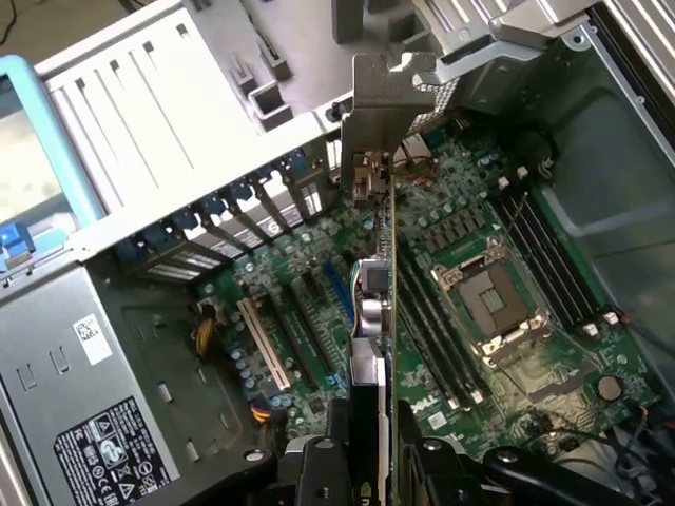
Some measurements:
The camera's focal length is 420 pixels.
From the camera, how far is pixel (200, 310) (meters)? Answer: 0.355 meters
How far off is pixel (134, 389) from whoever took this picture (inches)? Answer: 9.0 inches
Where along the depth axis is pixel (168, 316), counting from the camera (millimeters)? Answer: 314 millimeters
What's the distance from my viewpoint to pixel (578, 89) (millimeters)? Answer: 274 millimeters
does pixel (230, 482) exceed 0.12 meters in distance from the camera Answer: no
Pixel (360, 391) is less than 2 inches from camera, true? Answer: no
